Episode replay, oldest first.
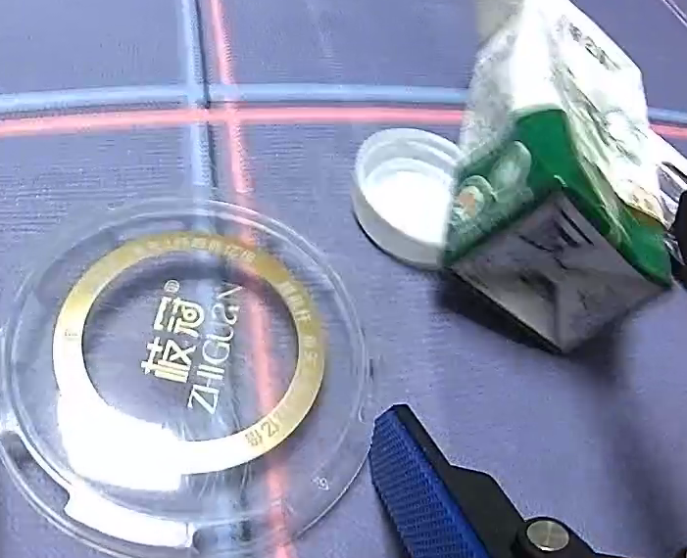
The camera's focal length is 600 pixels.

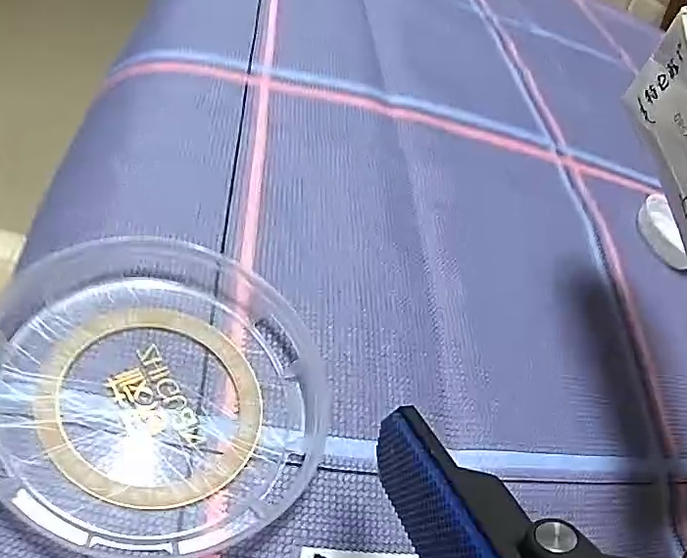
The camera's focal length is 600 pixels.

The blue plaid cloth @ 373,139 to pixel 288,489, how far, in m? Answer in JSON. {"value_m": 0.152}
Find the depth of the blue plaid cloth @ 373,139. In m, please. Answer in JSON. {"value_m": 0.244}
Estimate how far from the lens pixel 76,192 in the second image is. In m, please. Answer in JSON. {"value_m": 0.184}
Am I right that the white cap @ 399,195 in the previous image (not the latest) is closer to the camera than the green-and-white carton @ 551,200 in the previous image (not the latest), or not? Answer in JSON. {"value": false}
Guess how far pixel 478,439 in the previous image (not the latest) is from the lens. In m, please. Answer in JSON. {"value_m": 0.134}
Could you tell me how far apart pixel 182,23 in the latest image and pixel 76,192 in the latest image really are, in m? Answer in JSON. {"value_m": 0.129}
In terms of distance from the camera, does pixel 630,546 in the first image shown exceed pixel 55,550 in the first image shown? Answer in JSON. {"value": true}
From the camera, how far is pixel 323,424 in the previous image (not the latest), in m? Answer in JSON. {"value_m": 0.128}
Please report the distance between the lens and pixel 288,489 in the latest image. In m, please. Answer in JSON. {"value_m": 0.139}
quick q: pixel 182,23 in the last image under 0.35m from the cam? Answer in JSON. {"value": true}
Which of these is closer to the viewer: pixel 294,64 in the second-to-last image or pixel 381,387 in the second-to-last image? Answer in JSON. {"value": "pixel 381,387 in the second-to-last image"}
